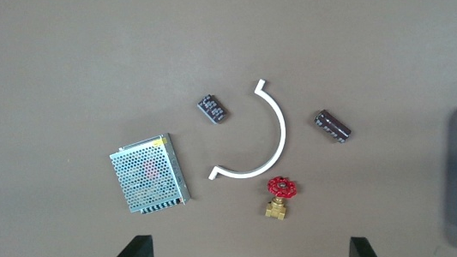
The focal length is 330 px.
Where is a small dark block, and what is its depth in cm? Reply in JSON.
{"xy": [212, 108], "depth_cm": 57.7}
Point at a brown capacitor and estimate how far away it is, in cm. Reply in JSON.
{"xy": [333, 127], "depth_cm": 57.3}
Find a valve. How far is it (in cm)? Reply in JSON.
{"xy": [279, 196], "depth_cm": 57.7}
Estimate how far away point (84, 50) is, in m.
0.596
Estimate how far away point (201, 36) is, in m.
0.586
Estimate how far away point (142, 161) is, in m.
0.581
